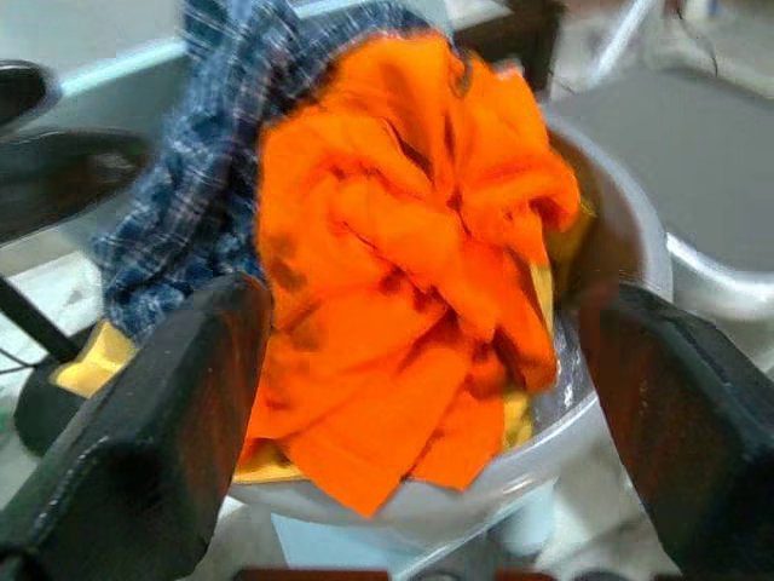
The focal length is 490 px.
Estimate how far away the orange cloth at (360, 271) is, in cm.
23.3
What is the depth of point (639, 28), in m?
0.718
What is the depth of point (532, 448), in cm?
21.1
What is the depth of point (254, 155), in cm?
28.3
